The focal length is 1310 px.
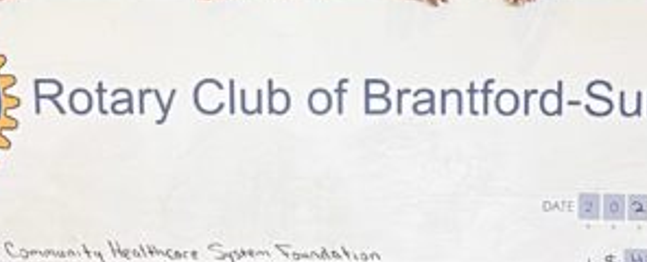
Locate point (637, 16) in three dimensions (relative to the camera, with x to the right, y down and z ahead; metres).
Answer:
(0.42, -0.15, 1.73)

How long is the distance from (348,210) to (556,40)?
0.37 meters

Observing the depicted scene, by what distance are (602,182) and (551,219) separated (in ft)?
0.28

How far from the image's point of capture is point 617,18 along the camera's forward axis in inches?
68.3

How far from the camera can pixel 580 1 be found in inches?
68.2

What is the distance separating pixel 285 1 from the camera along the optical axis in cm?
180

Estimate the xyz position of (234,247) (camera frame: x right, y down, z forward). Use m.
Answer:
(-0.13, 0.17, 1.87)

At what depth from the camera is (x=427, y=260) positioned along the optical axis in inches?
72.3

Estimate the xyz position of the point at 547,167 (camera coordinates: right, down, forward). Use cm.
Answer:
(31, 5, 179)

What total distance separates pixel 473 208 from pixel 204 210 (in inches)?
15.0

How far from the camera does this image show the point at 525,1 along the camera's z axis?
1738 millimetres

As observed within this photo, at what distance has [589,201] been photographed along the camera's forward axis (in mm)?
1789

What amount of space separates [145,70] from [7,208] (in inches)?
11.2

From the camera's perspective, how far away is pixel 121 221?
6.17 ft

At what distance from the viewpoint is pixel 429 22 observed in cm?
177

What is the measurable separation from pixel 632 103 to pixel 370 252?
1.37 ft

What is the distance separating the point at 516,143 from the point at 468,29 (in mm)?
169

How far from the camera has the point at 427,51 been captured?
5.83 feet
